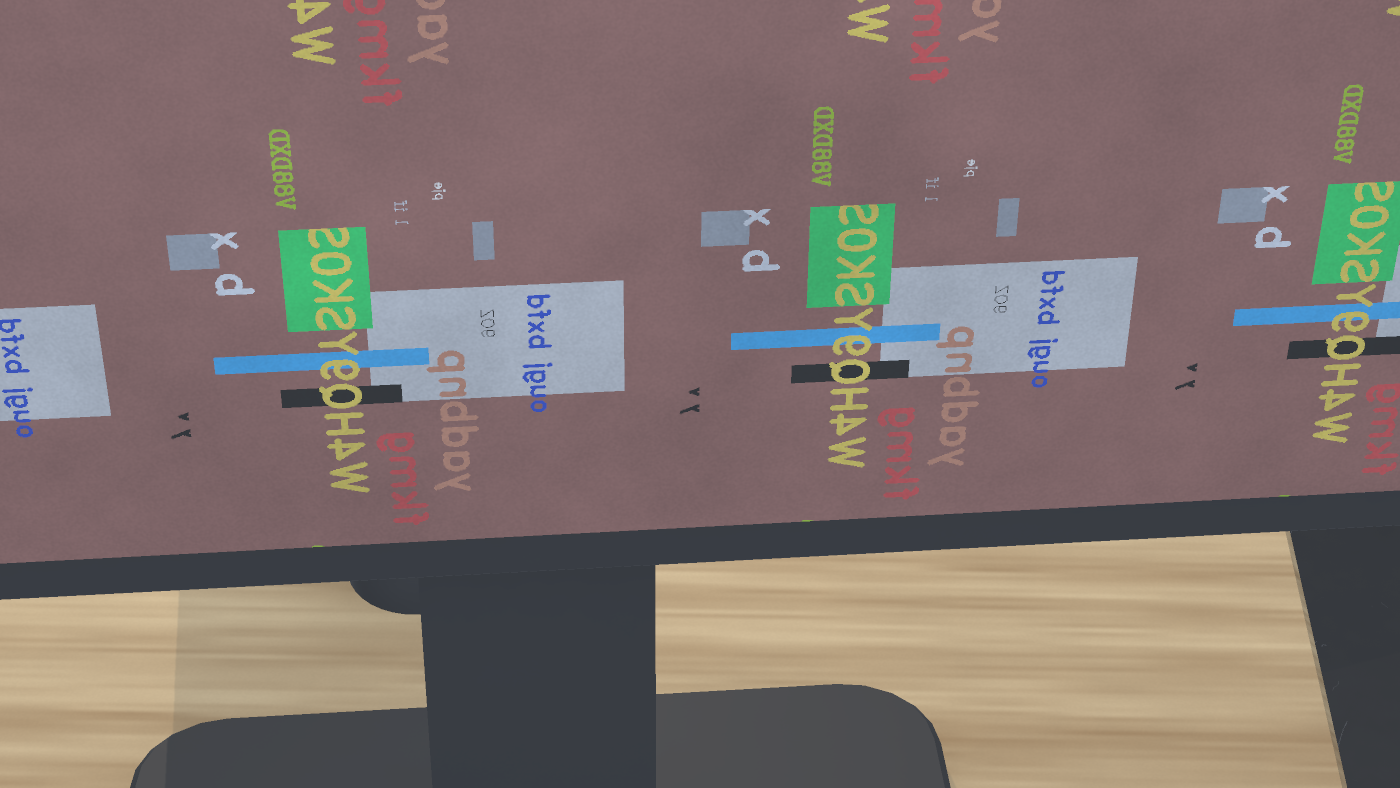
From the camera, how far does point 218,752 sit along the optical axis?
79.4 cm

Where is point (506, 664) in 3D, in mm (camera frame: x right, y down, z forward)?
(-46, 64, 696)

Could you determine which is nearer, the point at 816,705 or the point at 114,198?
the point at 114,198

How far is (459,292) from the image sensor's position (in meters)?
0.615

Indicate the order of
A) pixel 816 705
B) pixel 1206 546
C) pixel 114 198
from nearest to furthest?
pixel 114 198 < pixel 816 705 < pixel 1206 546

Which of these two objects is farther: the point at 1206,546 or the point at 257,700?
the point at 1206,546

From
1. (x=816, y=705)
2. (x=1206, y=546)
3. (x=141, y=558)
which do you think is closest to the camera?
(x=141, y=558)

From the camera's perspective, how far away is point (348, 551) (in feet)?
2.156

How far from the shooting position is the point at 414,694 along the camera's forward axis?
827mm

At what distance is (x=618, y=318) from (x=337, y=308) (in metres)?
0.059

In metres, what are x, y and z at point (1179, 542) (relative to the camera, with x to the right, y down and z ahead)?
(0.144, 0.045, 0.881)

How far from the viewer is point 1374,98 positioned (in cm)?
60.6

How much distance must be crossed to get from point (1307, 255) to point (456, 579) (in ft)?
0.677

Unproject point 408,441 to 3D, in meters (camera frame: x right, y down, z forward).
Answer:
(-0.064, 0.010, 0.639)

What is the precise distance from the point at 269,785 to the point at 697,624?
0.138 metres

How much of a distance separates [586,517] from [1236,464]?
5.82 inches

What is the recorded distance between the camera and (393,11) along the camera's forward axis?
22.55 inches

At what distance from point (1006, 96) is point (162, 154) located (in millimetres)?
171

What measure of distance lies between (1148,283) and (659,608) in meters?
0.265

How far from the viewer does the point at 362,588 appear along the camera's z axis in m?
0.855

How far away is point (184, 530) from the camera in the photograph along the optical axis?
64.8 cm

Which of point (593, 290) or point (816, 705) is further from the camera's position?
point (816, 705)

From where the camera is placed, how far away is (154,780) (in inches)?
30.91
